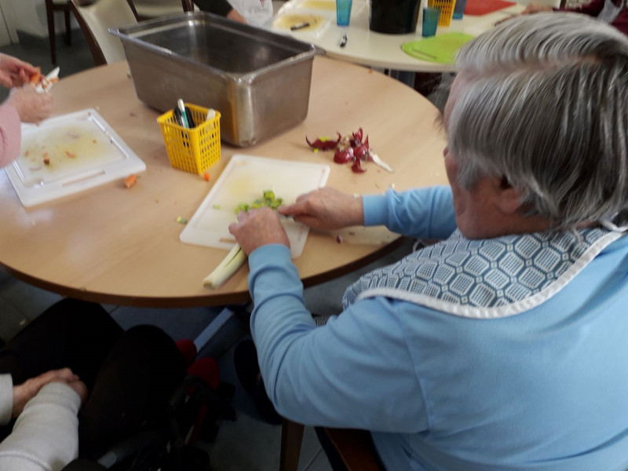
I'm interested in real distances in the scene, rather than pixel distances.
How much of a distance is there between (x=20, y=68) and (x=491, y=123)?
1.17m

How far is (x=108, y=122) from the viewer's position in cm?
113

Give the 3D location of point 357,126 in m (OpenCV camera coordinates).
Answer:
(0.12, -0.29, 1.19)

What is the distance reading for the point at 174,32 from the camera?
1.23 meters

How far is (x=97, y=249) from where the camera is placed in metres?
0.78

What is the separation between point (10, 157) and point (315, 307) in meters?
1.11

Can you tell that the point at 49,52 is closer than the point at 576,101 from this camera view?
No

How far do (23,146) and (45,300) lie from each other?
86cm

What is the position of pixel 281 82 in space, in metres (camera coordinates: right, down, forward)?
(-0.08, -0.36, 1.03)

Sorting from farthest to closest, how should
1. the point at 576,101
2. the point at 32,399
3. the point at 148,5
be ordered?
the point at 148,5
the point at 32,399
the point at 576,101

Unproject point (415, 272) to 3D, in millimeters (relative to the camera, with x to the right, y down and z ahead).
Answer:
(123, 44, 532)

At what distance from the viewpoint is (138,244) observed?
796mm

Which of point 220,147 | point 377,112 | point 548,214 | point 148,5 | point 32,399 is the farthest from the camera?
point 148,5

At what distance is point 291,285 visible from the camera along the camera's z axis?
0.71 metres

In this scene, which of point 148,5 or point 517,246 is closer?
point 517,246

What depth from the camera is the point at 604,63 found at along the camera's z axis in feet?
1.39

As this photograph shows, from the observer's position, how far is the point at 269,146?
1.09m

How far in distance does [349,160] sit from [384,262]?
0.96m

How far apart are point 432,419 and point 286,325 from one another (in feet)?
0.82

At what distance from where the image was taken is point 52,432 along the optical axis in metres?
0.69

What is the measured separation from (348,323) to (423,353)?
110 millimetres

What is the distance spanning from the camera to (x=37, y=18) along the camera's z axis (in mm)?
3674

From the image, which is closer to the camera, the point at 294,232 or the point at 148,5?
the point at 294,232
